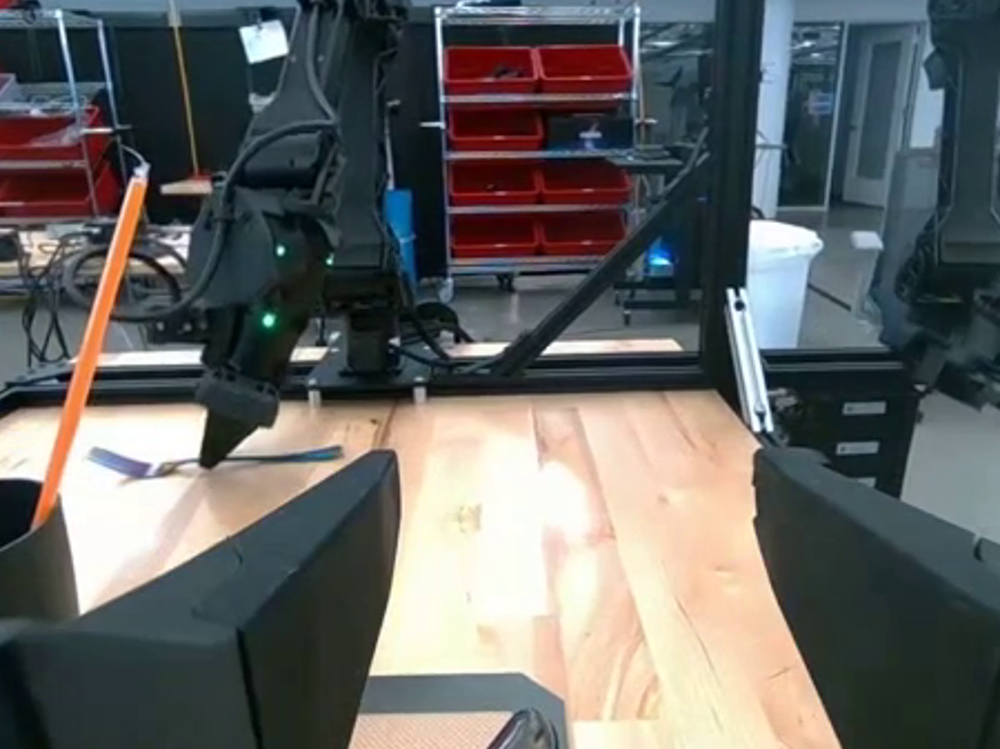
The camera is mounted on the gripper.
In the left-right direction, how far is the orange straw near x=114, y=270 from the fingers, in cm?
16.0 left

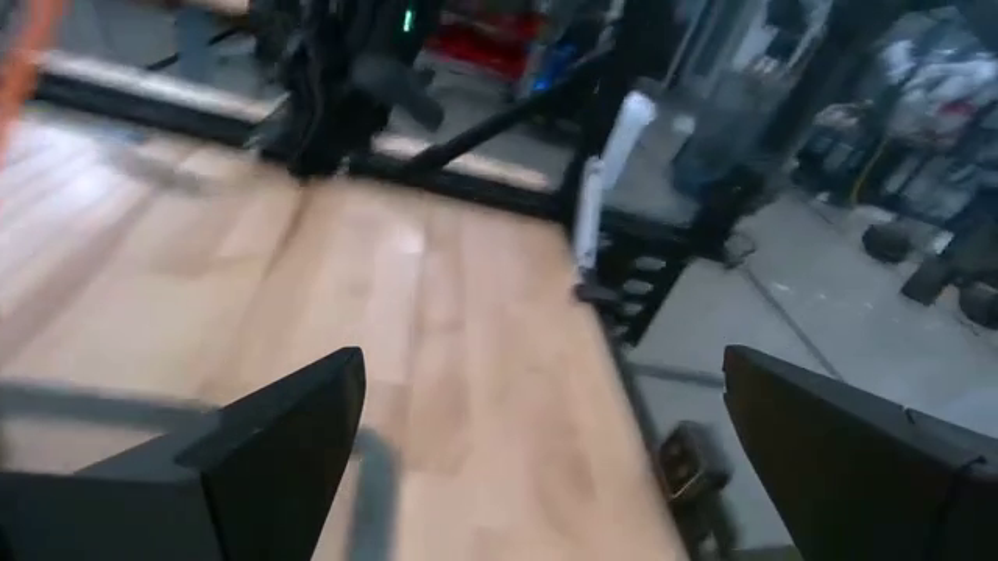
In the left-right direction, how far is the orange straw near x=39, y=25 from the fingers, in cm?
17.2 left

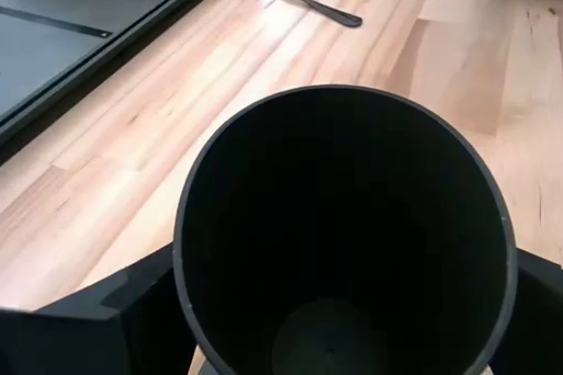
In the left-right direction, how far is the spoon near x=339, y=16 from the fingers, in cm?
2.9 right

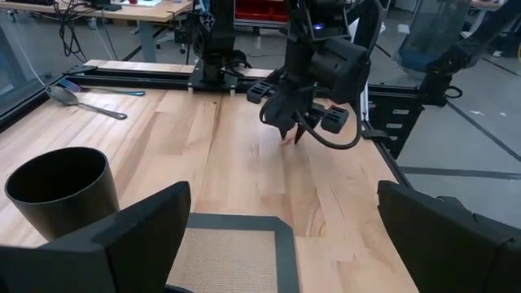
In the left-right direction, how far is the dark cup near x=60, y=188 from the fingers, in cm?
22.5 left

